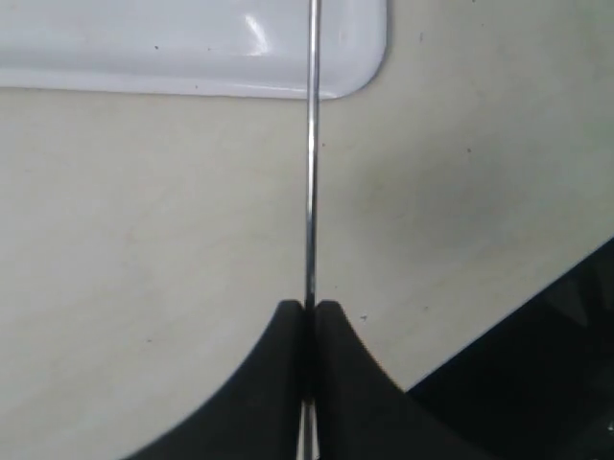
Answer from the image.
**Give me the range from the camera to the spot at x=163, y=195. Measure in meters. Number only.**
0.205

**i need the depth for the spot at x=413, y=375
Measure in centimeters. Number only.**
25.3

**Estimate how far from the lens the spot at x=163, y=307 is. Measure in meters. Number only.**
0.206

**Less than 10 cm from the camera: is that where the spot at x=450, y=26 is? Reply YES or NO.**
NO.

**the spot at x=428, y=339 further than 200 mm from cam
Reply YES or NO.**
YES.

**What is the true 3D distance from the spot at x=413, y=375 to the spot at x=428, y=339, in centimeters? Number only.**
2.0

